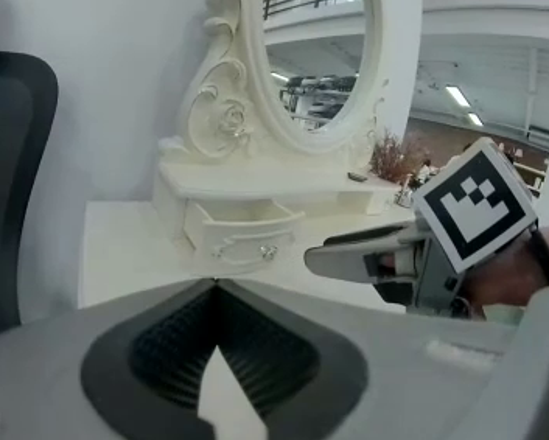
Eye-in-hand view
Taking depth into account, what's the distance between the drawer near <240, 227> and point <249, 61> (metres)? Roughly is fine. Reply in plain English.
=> About 0.30 meters apart.
